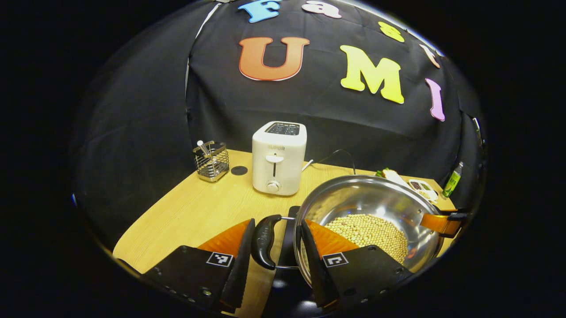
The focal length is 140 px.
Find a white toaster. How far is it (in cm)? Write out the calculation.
Location: (280, 138)
Endpoints: (252, 155), (303, 160)
Apparent size = √((303 − 252)² + (160 − 155)²) = 51 px
True size ≈ 10.6 cm
Depth = focal length × true size / apparent size = 140 × 10.6 / 51 = 29.1 cm
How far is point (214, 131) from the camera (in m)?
0.589
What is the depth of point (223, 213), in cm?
25.2
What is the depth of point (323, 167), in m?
0.515
